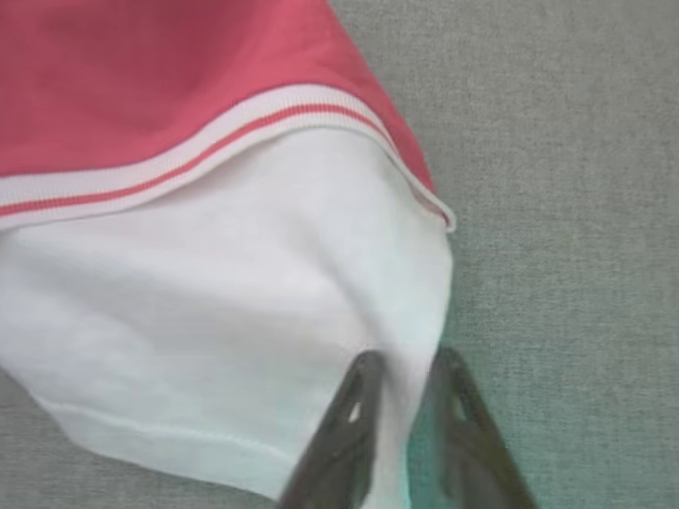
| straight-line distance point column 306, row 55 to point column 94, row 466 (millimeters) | 137 |
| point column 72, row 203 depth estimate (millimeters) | 136 |
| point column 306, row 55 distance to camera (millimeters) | 143 |
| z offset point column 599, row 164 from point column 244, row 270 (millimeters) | 48 |
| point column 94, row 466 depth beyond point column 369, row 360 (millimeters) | 45 |
